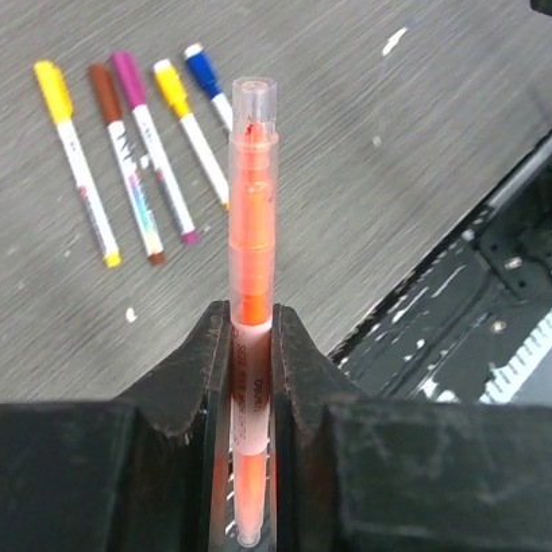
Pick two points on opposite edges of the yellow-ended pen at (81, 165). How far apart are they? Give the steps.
Actual size ≈ 14.2 cm
Opposite edges: (43, 61), (118, 265)
Apparent size = √((118 − 43)² + (265 − 61)²) = 217 px
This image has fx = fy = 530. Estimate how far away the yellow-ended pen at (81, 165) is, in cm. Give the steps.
Distance from the camera = focal length × actual size / apparent size = 530 × 14.2 / 217 = 34.7 cm
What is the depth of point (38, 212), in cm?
34.0
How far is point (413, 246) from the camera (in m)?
0.423
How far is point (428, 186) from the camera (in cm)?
43.5
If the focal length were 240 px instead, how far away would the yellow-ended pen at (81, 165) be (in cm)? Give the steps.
Distance from the camera = focal length × actual size / apparent size = 240 × 14.2 / 217 = 15.7 cm
